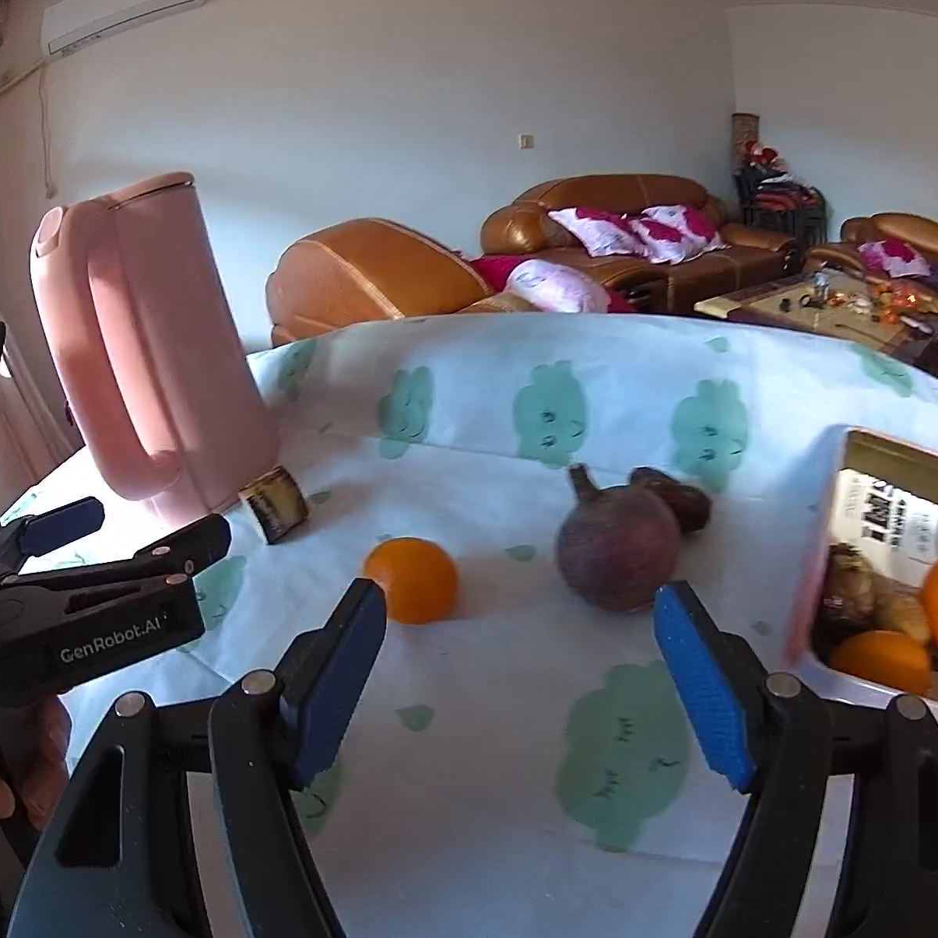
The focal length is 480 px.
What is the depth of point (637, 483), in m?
0.210
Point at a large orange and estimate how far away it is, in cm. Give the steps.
Location: (415, 570)
Endpoints: (389, 539), (441, 619)
Size in the image = √((441 − 389)² + (619 − 539)²) = 95 px
Actual size ≈ 3.8 cm
Depth = focal length × actual size ÷ size in the image = 480 × 3.8 ÷ 95 = 19.2 cm
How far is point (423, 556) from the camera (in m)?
0.181
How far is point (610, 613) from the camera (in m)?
0.184
